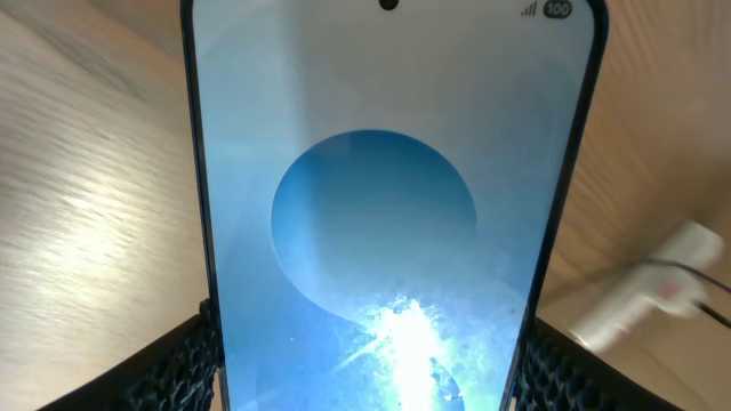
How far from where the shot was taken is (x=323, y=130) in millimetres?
72

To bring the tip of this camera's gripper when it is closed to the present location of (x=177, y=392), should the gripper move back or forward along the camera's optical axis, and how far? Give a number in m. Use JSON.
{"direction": "back", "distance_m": 0.018}

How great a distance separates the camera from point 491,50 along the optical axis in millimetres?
65

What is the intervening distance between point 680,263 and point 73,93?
57.8 centimetres

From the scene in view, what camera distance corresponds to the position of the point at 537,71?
0.07 metres

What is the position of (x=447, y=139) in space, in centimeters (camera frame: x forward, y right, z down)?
(7.1, 1.5, -1.3)

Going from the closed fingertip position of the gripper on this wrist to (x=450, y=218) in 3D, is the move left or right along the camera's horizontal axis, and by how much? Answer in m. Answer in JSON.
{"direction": "right", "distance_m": 0.018}

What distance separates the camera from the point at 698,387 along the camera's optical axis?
0.77m

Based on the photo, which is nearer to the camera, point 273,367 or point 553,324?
point 273,367

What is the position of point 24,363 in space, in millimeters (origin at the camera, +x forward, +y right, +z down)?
(173, -161, 74)

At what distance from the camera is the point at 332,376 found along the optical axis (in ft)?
0.30

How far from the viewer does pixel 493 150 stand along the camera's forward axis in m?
0.07

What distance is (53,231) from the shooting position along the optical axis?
0.14 metres

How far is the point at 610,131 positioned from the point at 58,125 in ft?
1.02

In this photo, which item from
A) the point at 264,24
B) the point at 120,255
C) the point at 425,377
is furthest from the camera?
the point at 120,255

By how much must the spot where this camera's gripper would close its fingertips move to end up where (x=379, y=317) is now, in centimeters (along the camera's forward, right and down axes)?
(-1.0, 0.4, -0.8)

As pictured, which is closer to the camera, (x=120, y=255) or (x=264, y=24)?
(x=264, y=24)

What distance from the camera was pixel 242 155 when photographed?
2.93 inches

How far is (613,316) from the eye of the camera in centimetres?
47.6

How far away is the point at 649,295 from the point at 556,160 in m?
0.50

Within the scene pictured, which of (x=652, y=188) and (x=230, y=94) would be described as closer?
(x=230, y=94)

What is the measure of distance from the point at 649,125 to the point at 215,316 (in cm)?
32.7

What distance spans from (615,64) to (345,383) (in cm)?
24.0

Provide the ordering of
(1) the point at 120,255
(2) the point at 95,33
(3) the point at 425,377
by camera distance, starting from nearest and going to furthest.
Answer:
(3) the point at 425,377
(2) the point at 95,33
(1) the point at 120,255

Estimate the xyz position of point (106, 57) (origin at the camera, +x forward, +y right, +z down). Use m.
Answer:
(0.118, -0.084, -0.048)

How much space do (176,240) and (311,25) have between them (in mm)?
137

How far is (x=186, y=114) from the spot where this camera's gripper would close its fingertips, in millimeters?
105
